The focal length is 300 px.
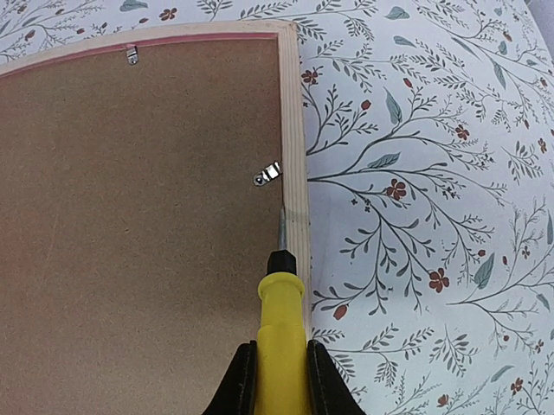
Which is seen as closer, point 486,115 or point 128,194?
point 128,194

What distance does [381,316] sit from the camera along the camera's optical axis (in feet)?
0.605

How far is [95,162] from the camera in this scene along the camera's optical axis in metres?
0.173

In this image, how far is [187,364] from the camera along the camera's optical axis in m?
0.158

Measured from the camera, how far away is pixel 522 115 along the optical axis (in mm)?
228

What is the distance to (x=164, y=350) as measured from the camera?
158 mm

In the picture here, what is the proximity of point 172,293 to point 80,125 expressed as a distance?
13.8 centimetres

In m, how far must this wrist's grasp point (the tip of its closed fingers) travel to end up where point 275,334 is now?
0.013

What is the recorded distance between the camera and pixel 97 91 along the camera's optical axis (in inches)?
7.15

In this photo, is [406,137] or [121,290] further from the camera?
[406,137]

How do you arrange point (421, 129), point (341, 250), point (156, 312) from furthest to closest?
point (421, 129), point (341, 250), point (156, 312)

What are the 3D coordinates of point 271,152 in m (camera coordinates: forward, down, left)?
(0.184, -0.034, 0.004)

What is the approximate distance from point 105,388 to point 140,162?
15.7cm

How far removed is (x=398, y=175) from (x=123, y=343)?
0.221m

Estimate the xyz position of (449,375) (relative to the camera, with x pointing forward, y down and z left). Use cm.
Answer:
(18.0, 13.5, -13.6)

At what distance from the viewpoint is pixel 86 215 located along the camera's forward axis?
16.7 cm

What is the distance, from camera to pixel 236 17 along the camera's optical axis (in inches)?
8.49

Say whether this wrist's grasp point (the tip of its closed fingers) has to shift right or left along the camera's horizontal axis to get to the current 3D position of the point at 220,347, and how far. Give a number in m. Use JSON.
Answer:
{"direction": "left", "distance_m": 0.036}

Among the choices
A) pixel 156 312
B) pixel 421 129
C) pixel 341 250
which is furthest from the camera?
pixel 421 129

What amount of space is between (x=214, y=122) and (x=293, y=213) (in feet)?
0.257

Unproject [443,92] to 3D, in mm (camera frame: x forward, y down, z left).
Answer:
(220, -100, -146)

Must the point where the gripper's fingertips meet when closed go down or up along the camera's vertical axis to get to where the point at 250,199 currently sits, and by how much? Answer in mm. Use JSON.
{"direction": "up", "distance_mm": 56}

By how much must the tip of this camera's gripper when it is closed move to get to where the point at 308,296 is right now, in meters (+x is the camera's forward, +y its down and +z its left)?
(0.089, 0.006, -0.018)

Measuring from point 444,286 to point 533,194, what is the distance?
14.5 centimetres

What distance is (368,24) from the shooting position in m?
0.225

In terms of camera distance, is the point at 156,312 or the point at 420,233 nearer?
the point at 156,312

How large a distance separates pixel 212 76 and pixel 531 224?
0.305 meters
